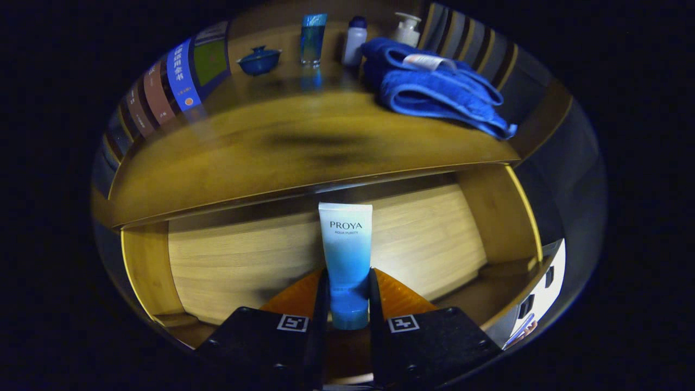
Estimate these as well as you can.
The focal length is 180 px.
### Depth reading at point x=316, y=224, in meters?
0.197 meters

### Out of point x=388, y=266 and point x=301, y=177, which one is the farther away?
Point x=388, y=266

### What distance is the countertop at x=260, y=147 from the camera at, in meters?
0.106 meters

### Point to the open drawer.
x=228, y=260

